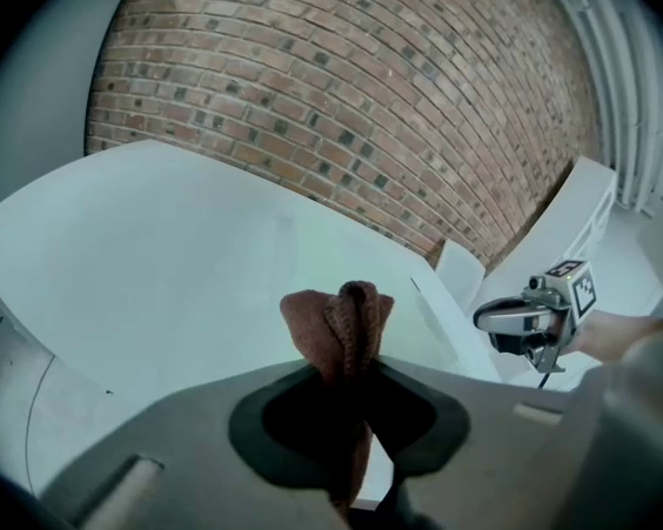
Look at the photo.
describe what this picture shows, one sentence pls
A gripper holds a brown cloth over a white table next to a brick wall, with a person's hand and another device with a square marker on the right.
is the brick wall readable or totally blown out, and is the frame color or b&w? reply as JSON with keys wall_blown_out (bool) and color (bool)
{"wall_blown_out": false, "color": true}
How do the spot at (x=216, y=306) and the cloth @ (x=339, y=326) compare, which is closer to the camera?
cloth @ (x=339, y=326)
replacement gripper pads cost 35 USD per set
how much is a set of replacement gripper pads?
35 USD
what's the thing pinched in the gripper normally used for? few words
wiping or drying surfaces
